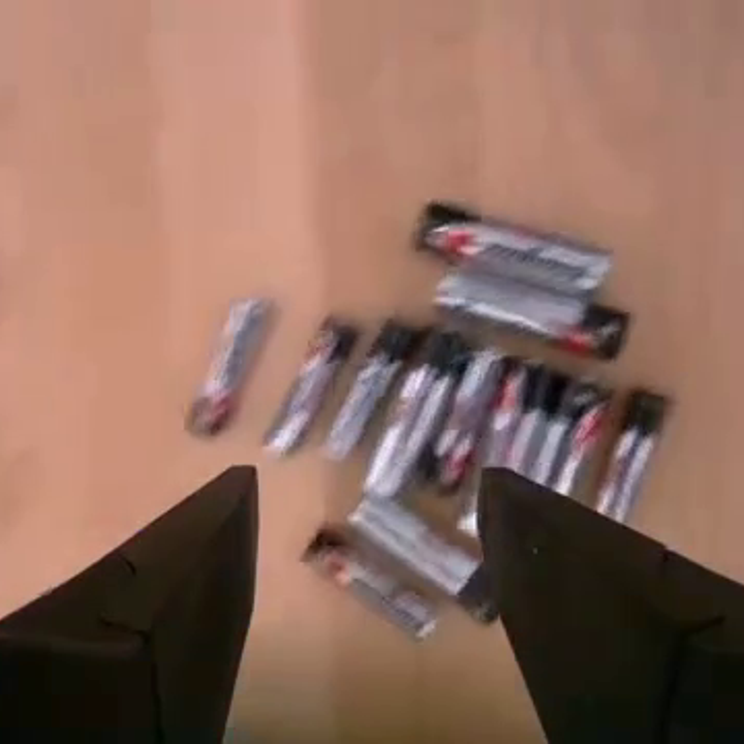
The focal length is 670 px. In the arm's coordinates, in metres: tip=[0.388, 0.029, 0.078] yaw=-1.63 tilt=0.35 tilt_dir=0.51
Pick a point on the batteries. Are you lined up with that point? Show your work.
Batteries: pixel (457, 418)
Going straight down, the gripper lands at: (413, 436)
Offset right in the picture ≈ 0.012 m
Offset up in the picture ≈ 0.005 m
Picture right, in the arm's axes = (cos(yaw), sin(yaw)) = (cos(-1.63), sin(-1.63)) = (-0.059, -0.998)
Picture up, in the arm's axes = (-sin(yaw), cos(yaw)) = (0.998, -0.059)
Move = offset right × picture right + offset up × picture up = 0.012 × (-0.059, -0.998) + 0.005 × (0.998, -0.059) = (0.004, -0.012) m
New position = tip + move = (0.388, 0.029) + (0.004, -0.012) = (0.392, 0.017) m
Distance to move = √(0.004² + (-0.012)²) = 0.013 m
Lined up (within 0.02 m)? 0.013 < 0.02, so yes
